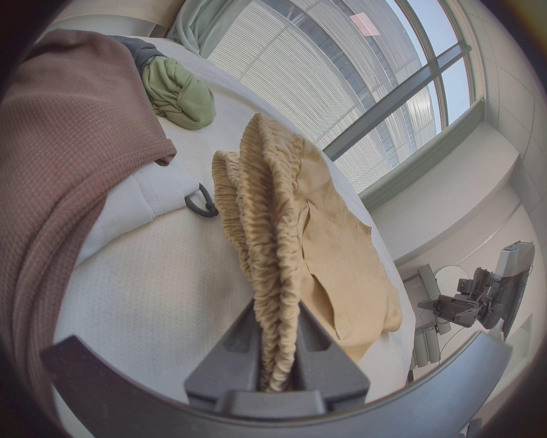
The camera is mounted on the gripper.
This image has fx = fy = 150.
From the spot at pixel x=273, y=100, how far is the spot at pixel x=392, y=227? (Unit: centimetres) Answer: 197.3
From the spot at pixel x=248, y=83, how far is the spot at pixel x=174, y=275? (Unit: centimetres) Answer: 126.1
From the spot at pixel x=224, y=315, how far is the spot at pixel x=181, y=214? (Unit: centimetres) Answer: 6.9
